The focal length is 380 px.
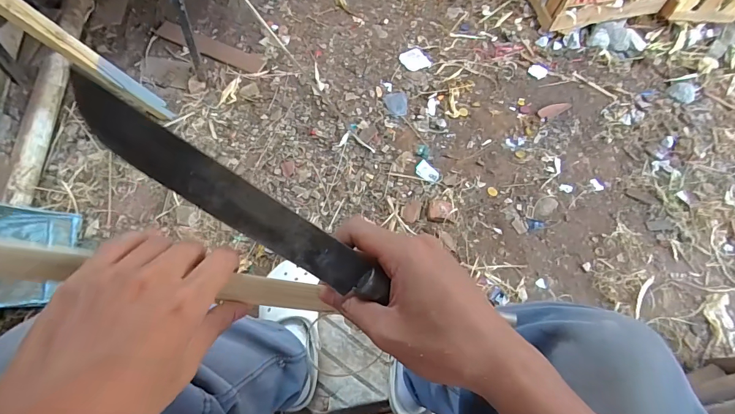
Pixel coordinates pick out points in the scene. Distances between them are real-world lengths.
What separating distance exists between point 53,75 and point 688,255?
2.30 m

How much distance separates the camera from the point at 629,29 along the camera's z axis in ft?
5.96

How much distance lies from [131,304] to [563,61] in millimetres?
1977

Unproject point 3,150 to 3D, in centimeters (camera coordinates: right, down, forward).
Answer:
(-116.1, -17.9, 122.8)

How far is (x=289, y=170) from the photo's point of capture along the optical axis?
1.36 meters

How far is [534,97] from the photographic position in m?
1.62

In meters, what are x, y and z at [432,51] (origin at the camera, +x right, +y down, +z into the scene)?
(0.289, -0.687, 1.705)

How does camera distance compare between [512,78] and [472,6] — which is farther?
[472,6]

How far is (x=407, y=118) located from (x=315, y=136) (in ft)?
1.21

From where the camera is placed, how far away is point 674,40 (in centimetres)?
180.2

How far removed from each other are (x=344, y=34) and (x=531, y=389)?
1745 mm

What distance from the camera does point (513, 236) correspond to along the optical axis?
1.31 m

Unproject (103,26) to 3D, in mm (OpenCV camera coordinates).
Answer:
(-1097, -750, 1601)

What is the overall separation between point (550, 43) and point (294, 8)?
1.19 meters

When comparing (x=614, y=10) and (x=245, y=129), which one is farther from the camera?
(x=614, y=10)

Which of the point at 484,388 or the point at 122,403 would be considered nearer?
the point at 122,403

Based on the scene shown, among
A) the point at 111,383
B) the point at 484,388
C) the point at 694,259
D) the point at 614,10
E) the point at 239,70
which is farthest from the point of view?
the point at 614,10

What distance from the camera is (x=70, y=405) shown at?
0.506ft

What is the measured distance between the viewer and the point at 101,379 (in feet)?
0.53

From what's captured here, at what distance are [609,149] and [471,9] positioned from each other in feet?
3.01

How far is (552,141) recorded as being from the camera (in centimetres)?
152.5

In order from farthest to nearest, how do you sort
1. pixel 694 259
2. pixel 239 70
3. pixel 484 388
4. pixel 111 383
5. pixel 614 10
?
1. pixel 614 10
2. pixel 239 70
3. pixel 694 259
4. pixel 484 388
5. pixel 111 383

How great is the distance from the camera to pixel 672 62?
1758 mm
